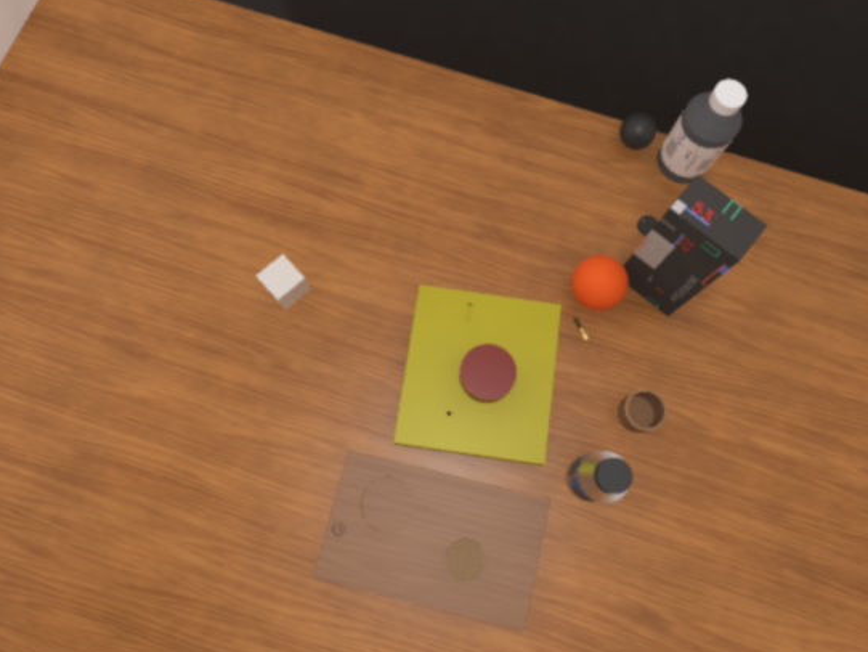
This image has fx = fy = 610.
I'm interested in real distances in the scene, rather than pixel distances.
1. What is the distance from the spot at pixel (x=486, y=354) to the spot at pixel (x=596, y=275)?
13.3 cm
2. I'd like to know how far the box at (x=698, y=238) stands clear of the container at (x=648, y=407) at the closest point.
9.0 cm
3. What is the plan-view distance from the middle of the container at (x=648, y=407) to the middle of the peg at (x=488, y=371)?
15.8 cm
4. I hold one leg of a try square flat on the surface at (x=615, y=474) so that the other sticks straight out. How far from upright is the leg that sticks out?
0°
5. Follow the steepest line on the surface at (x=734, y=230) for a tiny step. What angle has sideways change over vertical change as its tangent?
90°
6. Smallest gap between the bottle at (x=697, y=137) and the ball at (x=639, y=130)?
1.2 cm
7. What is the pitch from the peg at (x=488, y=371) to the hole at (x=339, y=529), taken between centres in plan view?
20.3 cm
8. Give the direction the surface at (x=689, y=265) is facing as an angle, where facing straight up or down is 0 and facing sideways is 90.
90°
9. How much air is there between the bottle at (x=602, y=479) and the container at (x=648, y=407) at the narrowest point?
4.1 cm
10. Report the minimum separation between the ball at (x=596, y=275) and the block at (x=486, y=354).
1.7 cm
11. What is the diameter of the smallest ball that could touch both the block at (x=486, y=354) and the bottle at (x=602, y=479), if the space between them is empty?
2.5 cm
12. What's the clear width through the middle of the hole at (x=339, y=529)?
1.3 cm
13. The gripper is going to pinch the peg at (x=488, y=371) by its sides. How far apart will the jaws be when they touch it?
5.5 cm
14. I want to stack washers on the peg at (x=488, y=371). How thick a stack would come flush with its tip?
2.4 cm
